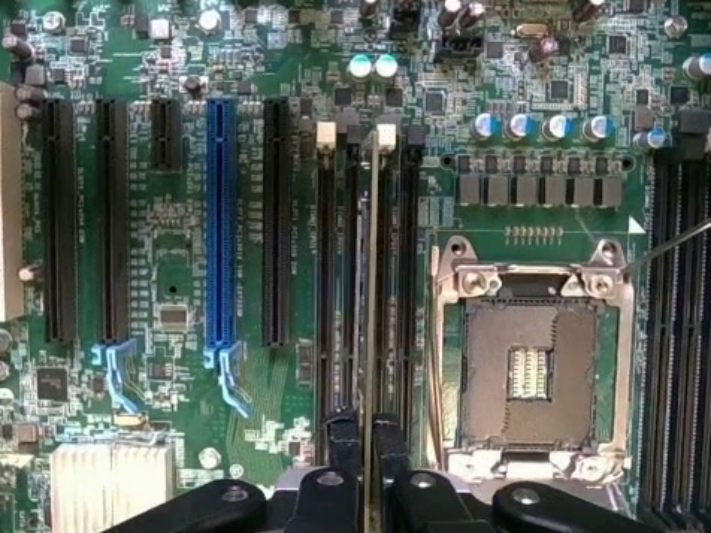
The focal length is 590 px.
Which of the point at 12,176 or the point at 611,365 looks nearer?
the point at 12,176

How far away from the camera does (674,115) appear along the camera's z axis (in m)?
0.22

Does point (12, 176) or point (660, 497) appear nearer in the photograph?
point (12, 176)

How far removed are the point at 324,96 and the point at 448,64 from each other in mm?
47

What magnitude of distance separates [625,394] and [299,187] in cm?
14.5

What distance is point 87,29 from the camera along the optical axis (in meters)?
0.21

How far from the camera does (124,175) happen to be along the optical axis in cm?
21.1

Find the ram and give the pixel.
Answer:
[371, 281]

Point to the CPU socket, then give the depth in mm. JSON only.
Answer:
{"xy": [531, 369], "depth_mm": 226}

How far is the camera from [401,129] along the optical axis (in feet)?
0.71

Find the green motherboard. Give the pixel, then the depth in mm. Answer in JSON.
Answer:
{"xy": [169, 384], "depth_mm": 220}

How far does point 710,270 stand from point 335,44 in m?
0.16

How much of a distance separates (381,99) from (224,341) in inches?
4.14

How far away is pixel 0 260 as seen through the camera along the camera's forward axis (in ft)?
0.65

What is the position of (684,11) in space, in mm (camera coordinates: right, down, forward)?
(120, -93, 220)

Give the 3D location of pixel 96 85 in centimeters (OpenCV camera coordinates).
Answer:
(-9.6, -6.7, 21.0)

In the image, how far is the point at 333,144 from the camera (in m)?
0.20

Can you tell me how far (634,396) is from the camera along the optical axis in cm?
23.0

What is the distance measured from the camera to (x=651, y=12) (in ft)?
0.72
